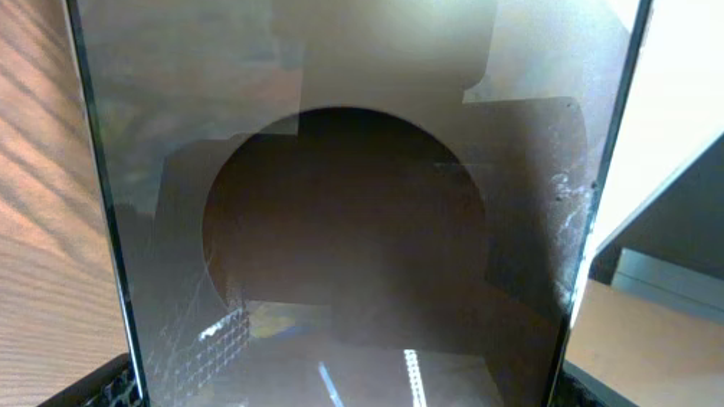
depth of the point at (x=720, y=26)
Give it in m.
Roughly 0.365 m from the viewpoint.
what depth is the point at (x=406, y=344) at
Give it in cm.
I'd say 8.1 cm.
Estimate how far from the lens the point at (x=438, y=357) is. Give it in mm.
Estimated at 82 mm.
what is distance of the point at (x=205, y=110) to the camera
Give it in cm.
It's roughly 6.7 cm from the lens.
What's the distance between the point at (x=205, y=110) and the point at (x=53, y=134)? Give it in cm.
Best guess: 20.8 cm.
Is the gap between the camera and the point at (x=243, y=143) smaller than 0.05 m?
Nope
